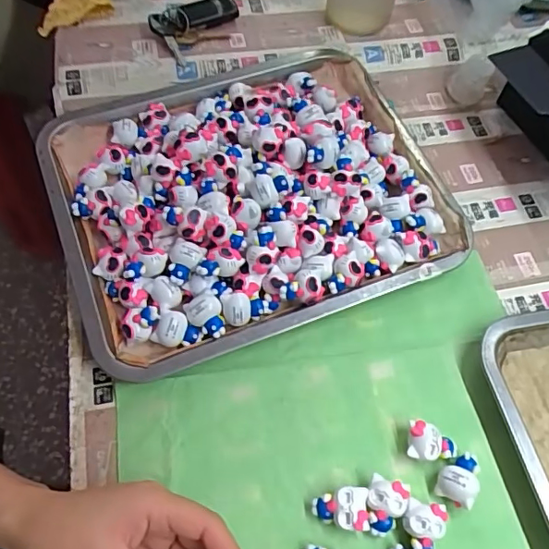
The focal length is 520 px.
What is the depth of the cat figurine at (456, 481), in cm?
34.3
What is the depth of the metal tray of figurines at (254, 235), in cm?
43.3
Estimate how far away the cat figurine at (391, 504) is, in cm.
33.1
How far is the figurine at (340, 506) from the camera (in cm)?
32.9
